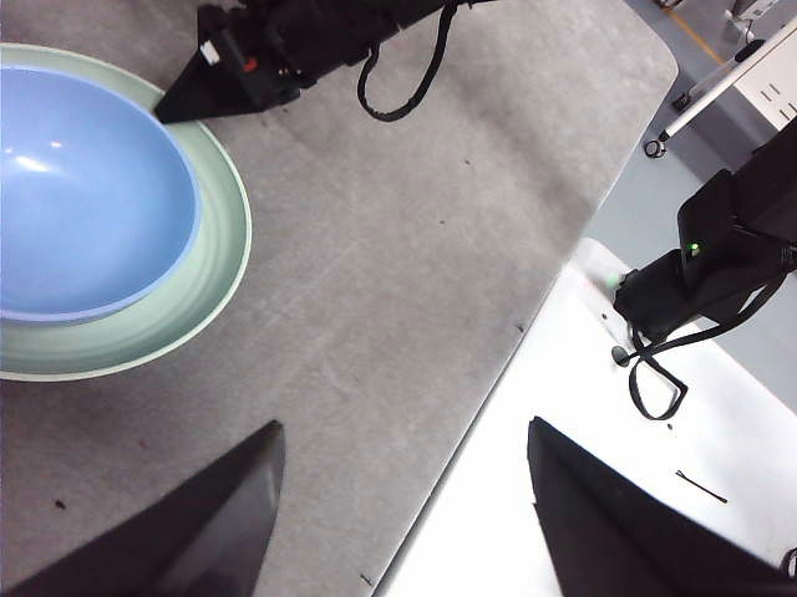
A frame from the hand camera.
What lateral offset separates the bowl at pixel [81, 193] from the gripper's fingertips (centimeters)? Around 17.9 centimeters to the left.
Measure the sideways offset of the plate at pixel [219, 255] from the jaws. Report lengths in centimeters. Roughly 10.9 centimeters to the left.
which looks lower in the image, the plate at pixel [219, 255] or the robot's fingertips In the image, the robot's fingertips appear lower than the plate at pixel [219, 255].
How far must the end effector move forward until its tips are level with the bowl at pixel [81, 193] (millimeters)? The bowl at pixel [81, 193]: 206 millimeters.
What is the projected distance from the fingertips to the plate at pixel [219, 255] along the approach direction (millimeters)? Approximately 209 millimeters.
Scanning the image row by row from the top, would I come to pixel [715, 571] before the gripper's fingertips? No.
